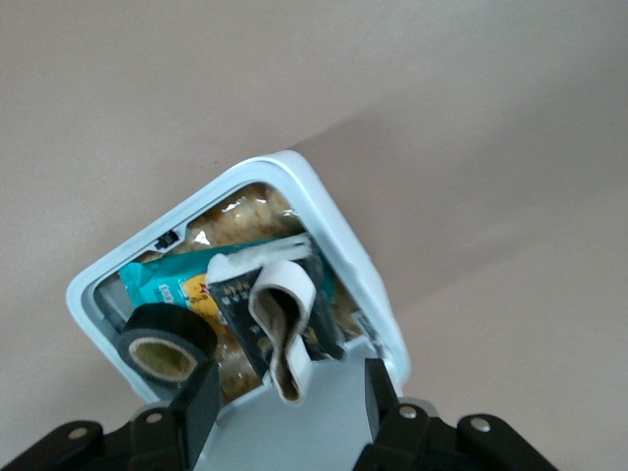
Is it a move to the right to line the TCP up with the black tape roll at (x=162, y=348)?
No.

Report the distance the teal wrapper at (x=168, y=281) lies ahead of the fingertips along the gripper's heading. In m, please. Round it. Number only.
0.04

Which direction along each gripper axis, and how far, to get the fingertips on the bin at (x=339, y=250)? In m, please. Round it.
right by 0.02 / up by 0.05 / forward by 0.03

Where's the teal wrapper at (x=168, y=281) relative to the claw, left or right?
left

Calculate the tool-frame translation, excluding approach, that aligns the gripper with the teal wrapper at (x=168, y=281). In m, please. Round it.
left by 0.07 / up by 0.03

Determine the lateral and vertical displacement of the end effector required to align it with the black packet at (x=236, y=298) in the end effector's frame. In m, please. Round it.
left by 0.03 / up by 0.03

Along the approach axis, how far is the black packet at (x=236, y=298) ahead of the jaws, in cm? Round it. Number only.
2

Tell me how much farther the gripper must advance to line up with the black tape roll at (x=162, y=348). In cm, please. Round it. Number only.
5

